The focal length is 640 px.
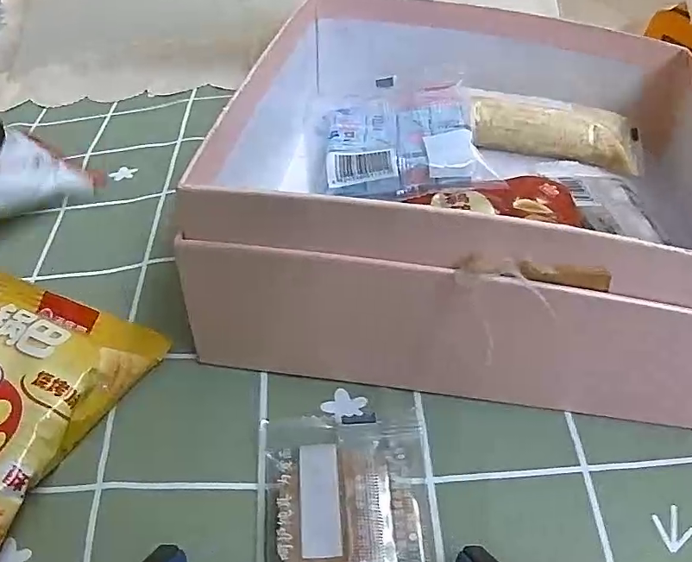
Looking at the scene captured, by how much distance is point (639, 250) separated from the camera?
0.511 ft

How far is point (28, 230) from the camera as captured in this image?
0.270m

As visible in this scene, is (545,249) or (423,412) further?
(423,412)

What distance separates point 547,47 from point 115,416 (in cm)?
26.7

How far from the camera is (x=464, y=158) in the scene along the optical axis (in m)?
0.267

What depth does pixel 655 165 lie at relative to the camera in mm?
314

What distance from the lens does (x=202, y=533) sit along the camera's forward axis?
0.162m

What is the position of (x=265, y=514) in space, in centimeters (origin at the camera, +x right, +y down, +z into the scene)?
(-2.2, 6.3, 16.8)

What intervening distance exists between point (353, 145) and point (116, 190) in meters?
0.111

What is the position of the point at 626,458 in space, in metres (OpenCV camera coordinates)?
(0.089, 0.052, 0.183)

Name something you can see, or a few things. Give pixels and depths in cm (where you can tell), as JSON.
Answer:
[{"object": "green checked tablecloth", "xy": [657, 515], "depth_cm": 16.8}, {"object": "long clear-wrapped cracker bar", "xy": [355, 558]}, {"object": "open pink cardboard box", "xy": [484, 317], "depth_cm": 17.6}]

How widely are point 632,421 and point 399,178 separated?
133 millimetres

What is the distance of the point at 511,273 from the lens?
6.54 inches

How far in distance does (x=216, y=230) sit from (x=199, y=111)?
19.7 cm

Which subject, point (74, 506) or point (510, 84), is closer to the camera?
point (74, 506)

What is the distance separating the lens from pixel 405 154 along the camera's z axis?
271mm

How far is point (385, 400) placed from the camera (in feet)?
0.654

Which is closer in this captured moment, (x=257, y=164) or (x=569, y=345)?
(x=569, y=345)
